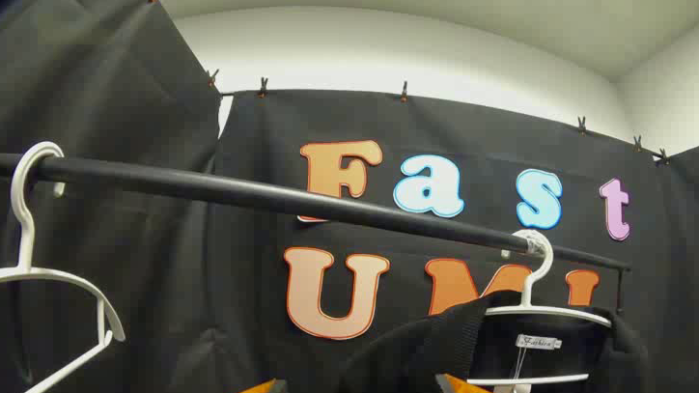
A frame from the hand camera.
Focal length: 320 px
Q1. Check: the black rail seen at (285, 201) nearer than 30 centimetres to camera?
A1. Yes.

Q2. What is the distance between the camera and the spot at pixel (273, 363)? Don't use digits.
A2. Eighty-six centimetres.

Q3. Can you tell how far the spot at pixel (135, 361) is from the camera? Don't use digits.
A3. Fifty-four centimetres.

Q4. Measure how much further back the spot at pixel (274, 149) is relative to the spot at pixel (508, 216). Don't use digits.
A4. Twenty-one centimetres.

Q5. The black rail seen at (285, 201) to the spot at pixel (279, 118), how far? Don't use digits.
A5. One hundred sixteen centimetres.

